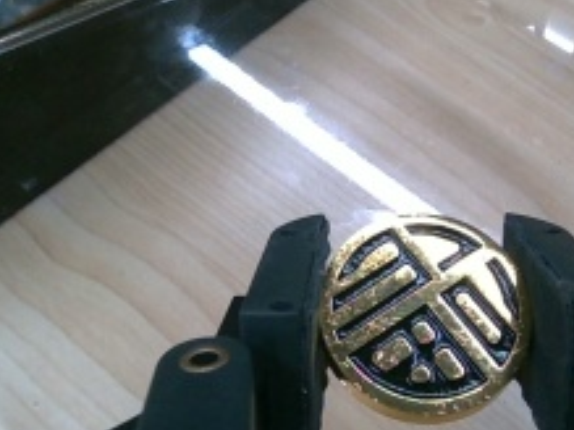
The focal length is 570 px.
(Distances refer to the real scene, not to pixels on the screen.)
Q: Can you measure the spot at pixel column 528, row 163 to the spot at pixel column 190, row 323?
A: about 13.5 cm
Q: How far apart, point to point, are the spot at pixel column 82, row 423 and the spot at pixel column 100, row 334?
A: about 2.7 cm
Q: between the spot at pixel column 528, row 163 and the spot at pixel column 564, row 368 which is further from camera
A: the spot at pixel column 528, row 163
Q: Which has the lower depth value, the spot at pixel column 100, row 334 or the spot at pixel column 517, row 56?
A: the spot at pixel column 100, row 334
Q: Estimate how far from the lens the spot at pixel column 190, row 323 is.
A: about 18.9 cm
Q: Depth of the spot at pixel column 554, row 3 from the viewer?
A: about 24.7 cm
Q: Depth of the spot at pixel column 82, row 423 from the viewer?
A: about 17.8 cm
Q: Could you work out the distance between the spot at pixel column 564, row 368 and the spot at pixel column 517, row 56?
A: about 19.7 cm
